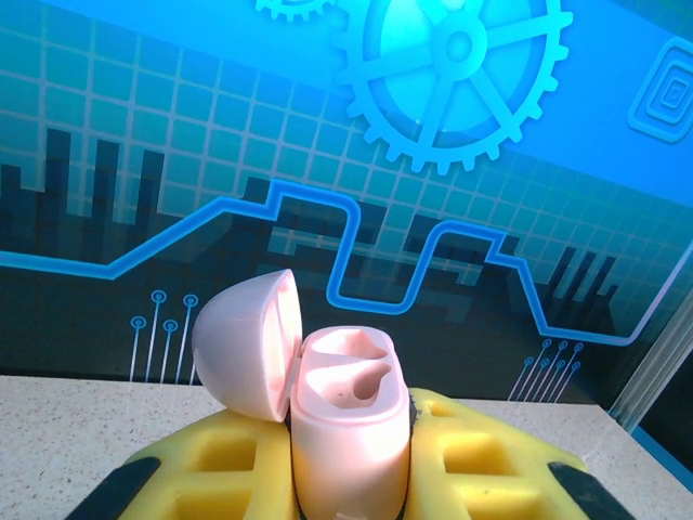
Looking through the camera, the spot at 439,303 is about 61.8 cm away.
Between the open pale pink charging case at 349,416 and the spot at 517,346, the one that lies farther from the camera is the spot at 517,346.
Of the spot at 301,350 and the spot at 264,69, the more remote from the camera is the spot at 264,69.
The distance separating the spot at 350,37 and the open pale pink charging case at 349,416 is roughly 45.5 cm.
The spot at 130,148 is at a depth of 43.1 cm.
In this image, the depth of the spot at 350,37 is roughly 44.0 cm.
